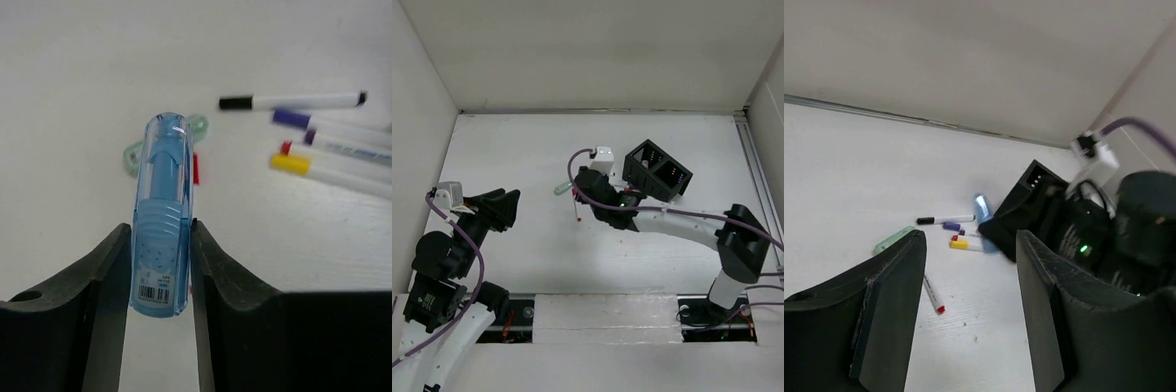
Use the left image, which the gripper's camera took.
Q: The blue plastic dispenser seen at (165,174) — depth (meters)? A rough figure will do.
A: The blue plastic dispenser seen at (165,174) lies at roughly 0.15 meters from the camera.
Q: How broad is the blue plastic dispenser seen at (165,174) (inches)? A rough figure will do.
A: A grasp on the blue plastic dispenser seen at (165,174) requires a jaw opening of about 1 inch.
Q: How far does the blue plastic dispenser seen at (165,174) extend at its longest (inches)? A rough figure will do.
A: The object referred to as the blue plastic dispenser seen at (165,174) is roughly 4 inches long.
